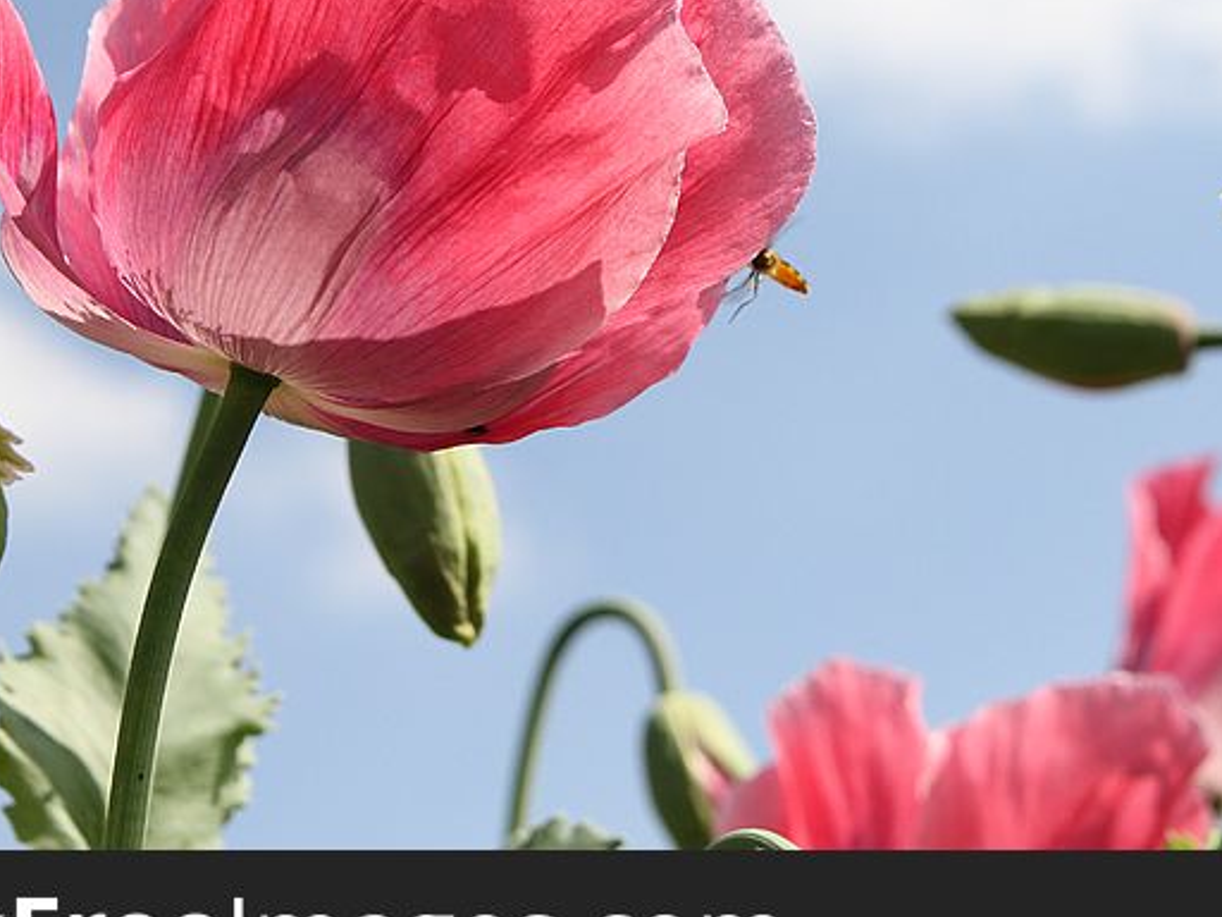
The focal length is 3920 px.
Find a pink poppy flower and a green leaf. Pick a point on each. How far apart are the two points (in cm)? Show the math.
Pink poppy flower: pixel (363, 120), depth: about 42.3 cm
Green leaf: pixel (89, 700), depth: about 54.6 cm
Gap across the image: about 9.2 cm
Depth gap = 54.6 - 42.3 = 12.3 cm
Total distance = sqrt(gap across the image^2 + depth gap^2) = sqrt(9.2^2 + 12.3^2) = 15.4 cm
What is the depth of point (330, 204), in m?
0.42
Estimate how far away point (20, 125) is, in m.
0.42
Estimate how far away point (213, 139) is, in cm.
42.5
